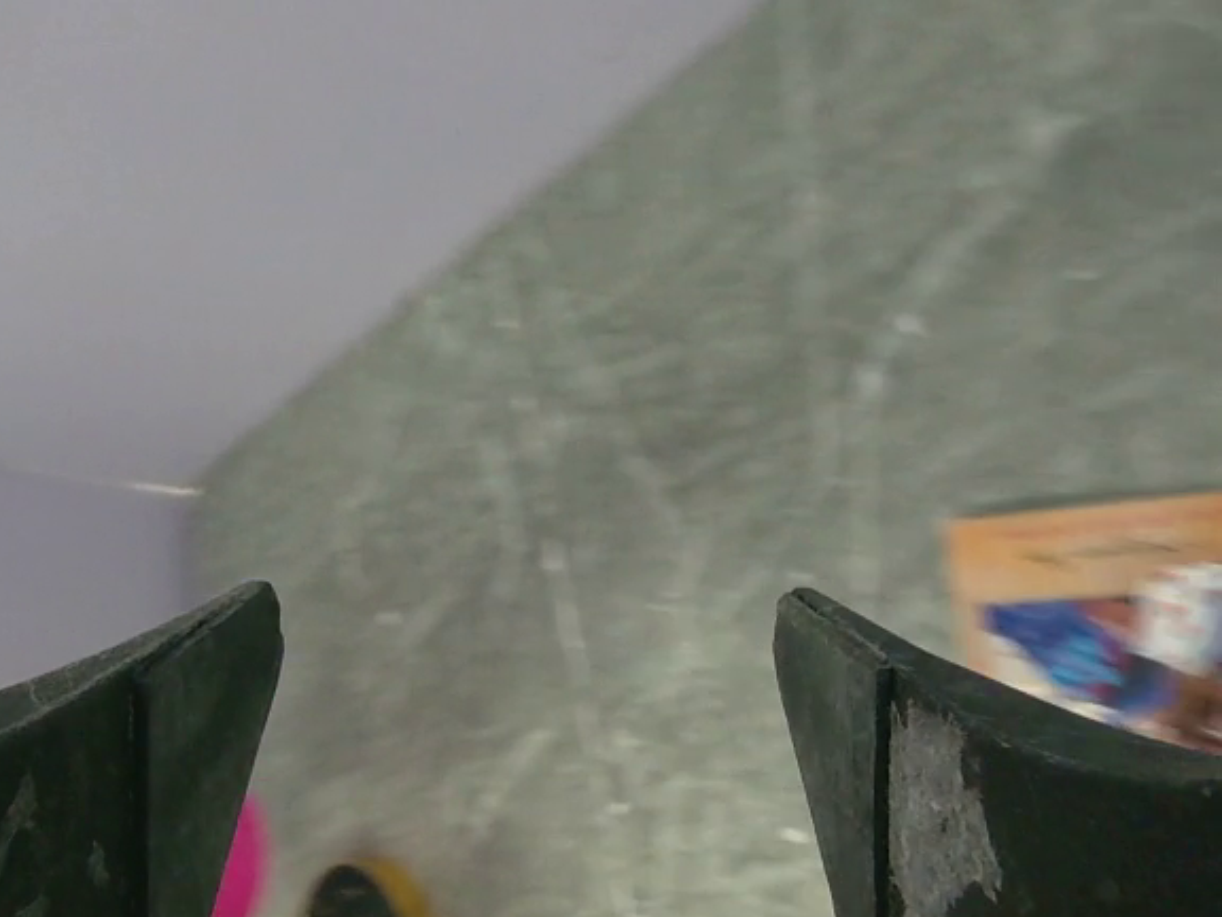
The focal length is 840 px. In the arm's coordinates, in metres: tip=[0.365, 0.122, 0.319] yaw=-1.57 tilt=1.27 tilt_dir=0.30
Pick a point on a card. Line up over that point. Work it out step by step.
Card: pixel (1116, 616)
Going straight down, the gripper lands at: (1030, 674)
Gap right in the picture ≈ 0.037 m
Gap up in the picture ≈ 0.021 m
Picture right, in the arm's axes = (cos(yaw), sin(yaw)) = (cos(-1.57), sin(-1.57)) = (0.001, -1.000)
Picture up, in the arm's axes = (-sin(yaw), cos(yaw)) = (1.000, 0.001)
Move = gap right · picture right + gap up · picture up = 0.037 · (0.001, -1.000) + 0.021 · (1.000, 0.001) = (0.021, -0.037) m
Target = tip + move = (0.365, 0.122) + (0.021, -0.037) = (0.386, 0.085) m
Distance to move = √(0.021² + (-0.037)²) = 0.043 m
Lined up before moving (within 0.02 m)? 0.043 ≥ 0.02, so no
